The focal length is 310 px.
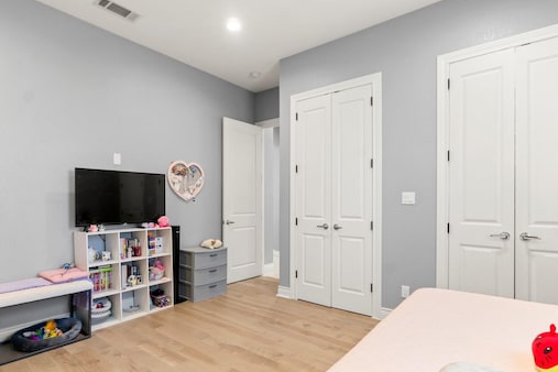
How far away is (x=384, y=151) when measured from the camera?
10.4ft

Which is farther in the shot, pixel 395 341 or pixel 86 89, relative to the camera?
pixel 86 89

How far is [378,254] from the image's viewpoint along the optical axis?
3.13 metres

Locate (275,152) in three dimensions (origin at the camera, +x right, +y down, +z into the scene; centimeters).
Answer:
(-9, -67, 641)

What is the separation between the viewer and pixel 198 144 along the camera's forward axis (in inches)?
164

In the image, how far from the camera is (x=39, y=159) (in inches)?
106

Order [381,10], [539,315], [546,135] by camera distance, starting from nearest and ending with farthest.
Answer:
[539,315] → [546,135] → [381,10]

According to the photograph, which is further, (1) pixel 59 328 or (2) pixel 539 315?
(1) pixel 59 328

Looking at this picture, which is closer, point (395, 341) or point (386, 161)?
point (395, 341)

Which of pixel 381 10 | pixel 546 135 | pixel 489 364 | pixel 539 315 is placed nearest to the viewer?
pixel 489 364

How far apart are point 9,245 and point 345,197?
311 cm

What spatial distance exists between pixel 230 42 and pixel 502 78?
8.54 feet

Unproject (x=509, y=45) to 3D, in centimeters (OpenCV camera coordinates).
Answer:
(179, -109, 261)

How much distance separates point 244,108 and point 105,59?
7.05ft

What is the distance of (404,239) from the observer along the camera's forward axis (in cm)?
300

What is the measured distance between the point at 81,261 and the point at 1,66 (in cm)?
176

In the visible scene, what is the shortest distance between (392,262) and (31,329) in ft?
10.7

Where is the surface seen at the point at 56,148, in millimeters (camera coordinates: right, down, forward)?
(-2049, -347, 2802)

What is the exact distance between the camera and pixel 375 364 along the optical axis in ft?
3.38

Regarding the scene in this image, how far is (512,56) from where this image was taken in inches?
102

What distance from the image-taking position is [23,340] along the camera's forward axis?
2.25 m

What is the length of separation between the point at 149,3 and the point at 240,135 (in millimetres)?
2129

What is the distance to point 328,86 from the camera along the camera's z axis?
3558mm
